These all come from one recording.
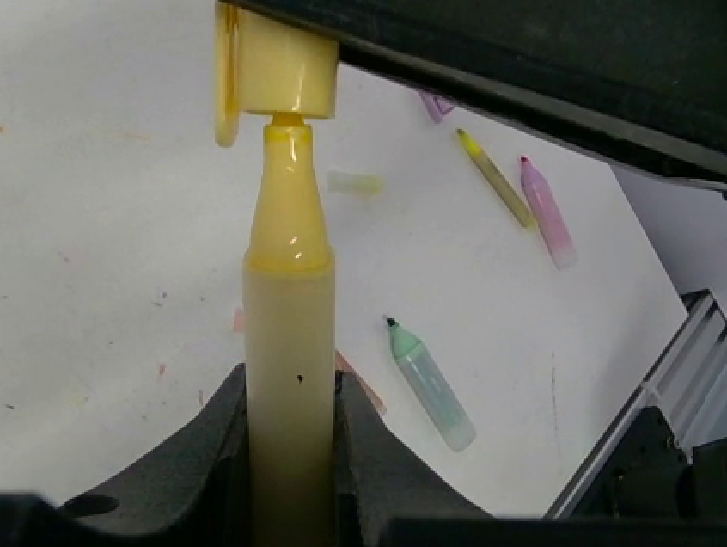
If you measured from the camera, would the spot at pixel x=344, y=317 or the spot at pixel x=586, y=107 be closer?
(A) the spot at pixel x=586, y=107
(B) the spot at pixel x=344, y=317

(A) the spot at pixel x=586, y=107

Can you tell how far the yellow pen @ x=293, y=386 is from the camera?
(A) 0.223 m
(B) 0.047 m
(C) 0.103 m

(C) 0.103 m

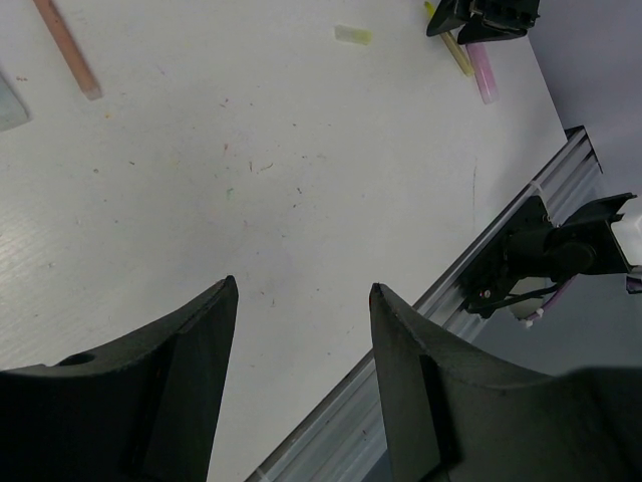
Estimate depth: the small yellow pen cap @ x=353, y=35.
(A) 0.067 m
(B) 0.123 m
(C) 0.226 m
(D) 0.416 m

(D) 0.416 m

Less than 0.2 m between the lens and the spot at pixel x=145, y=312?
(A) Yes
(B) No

(B) No

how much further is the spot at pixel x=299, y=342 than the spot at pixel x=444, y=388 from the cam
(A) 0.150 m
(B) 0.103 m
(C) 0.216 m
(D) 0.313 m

(D) 0.313 m

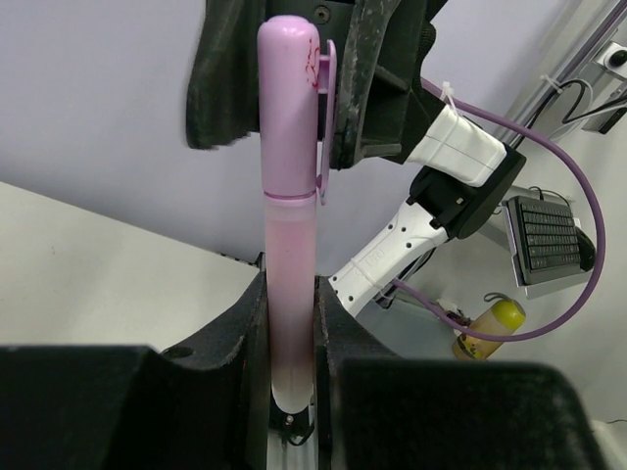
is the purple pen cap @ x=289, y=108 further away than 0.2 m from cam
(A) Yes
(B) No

(B) No

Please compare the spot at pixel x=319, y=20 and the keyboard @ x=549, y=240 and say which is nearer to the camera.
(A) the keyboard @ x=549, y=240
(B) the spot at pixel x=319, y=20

(B) the spot at pixel x=319, y=20

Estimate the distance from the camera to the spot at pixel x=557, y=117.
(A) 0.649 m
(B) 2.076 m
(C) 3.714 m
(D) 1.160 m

(A) 0.649 m

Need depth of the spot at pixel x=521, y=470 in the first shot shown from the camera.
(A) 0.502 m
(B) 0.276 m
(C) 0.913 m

(A) 0.502 m

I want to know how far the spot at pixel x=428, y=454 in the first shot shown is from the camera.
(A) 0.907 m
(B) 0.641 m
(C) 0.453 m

(C) 0.453 m

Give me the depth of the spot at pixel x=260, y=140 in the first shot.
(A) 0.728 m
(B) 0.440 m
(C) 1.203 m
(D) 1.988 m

(B) 0.440 m

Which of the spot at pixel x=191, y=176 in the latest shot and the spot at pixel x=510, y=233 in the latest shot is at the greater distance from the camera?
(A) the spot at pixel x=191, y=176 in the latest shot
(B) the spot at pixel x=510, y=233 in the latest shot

(A) the spot at pixel x=191, y=176 in the latest shot

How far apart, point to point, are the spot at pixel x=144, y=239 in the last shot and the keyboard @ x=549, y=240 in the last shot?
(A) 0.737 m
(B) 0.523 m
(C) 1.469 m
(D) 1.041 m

(A) 0.737 m

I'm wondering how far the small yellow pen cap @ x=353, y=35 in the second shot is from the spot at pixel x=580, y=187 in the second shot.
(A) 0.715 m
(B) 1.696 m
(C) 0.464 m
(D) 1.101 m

(C) 0.464 m

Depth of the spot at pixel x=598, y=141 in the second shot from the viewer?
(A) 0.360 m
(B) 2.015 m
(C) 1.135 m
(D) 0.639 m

(D) 0.639 m

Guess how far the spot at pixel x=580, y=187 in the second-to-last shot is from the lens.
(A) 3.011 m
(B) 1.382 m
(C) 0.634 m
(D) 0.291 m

(C) 0.634 m

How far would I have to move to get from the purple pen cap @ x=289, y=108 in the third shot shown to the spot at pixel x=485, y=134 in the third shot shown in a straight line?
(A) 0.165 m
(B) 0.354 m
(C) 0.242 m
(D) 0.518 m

(B) 0.354 m

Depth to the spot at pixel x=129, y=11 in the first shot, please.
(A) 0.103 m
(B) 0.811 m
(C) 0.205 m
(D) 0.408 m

(D) 0.408 m

